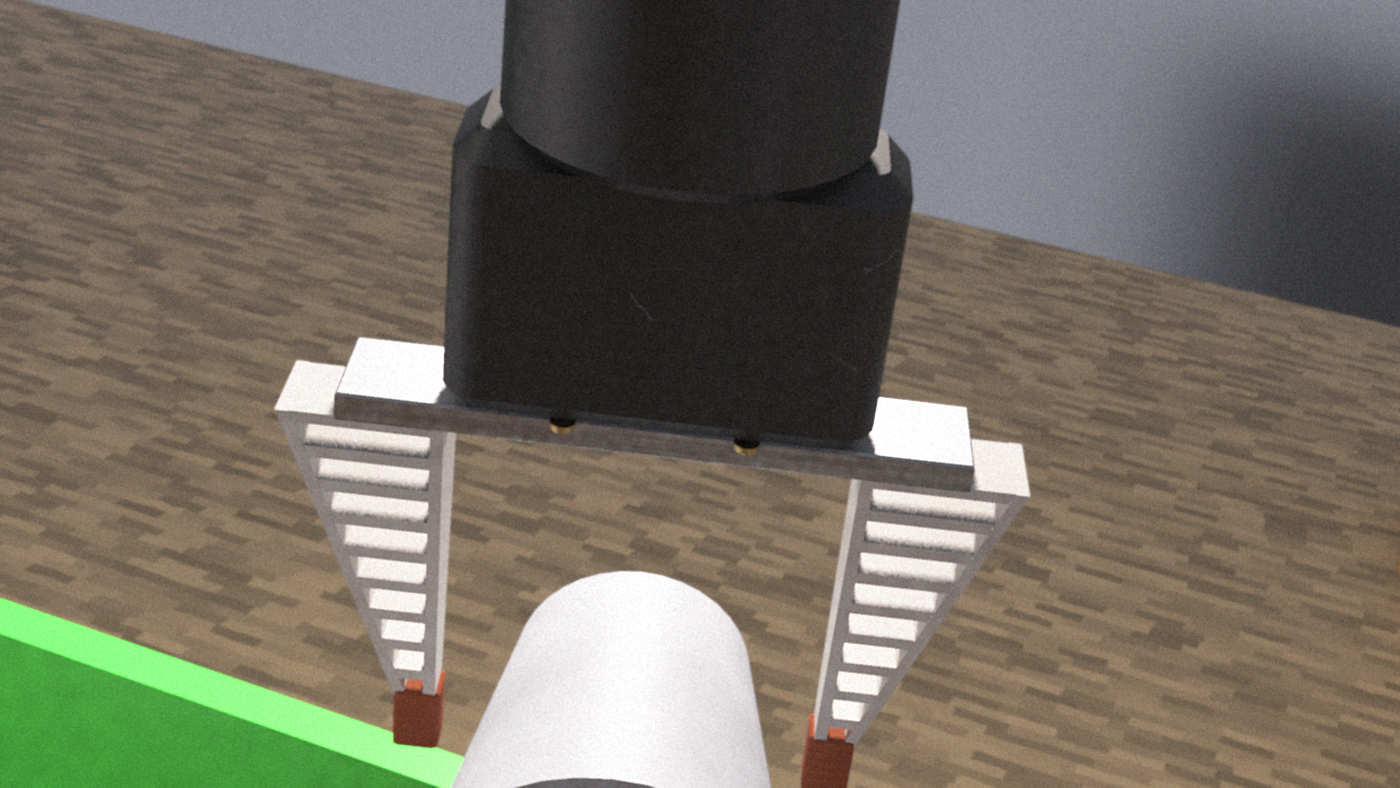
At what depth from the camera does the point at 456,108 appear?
5136 mm

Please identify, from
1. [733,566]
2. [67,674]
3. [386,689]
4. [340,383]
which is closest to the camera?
[340,383]

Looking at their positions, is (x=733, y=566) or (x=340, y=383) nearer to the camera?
(x=340, y=383)

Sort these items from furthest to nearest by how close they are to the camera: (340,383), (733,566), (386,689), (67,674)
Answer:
1. (733,566)
2. (386,689)
3. (67,674)
4. (340,383)

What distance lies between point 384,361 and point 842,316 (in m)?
0.090

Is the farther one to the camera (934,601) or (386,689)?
(386,689)

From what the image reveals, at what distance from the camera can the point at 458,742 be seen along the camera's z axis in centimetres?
261.8

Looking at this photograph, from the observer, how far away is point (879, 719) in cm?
278.8

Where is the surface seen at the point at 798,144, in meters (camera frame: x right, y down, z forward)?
(0.016, -0.040, 0.324)

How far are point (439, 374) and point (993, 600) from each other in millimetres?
2819

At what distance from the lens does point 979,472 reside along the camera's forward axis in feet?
1.253

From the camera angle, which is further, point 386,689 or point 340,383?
point 386,689

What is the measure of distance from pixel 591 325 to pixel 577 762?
0.278 feet

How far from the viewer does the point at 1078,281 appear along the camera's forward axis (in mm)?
4517

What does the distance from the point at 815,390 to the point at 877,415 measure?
2.8 cm

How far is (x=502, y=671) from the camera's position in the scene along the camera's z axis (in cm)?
278.3

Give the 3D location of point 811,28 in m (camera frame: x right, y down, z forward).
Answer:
(0.017, -0.057, 0.313)

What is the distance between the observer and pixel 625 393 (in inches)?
14.28

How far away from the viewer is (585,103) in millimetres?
321

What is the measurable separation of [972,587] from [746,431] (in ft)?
9.336

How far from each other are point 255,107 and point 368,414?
4.737m

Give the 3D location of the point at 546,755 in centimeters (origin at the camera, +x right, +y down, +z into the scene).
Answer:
(-2.9, 6.9, 38.4)

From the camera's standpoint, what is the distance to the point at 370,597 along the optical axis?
403 mm
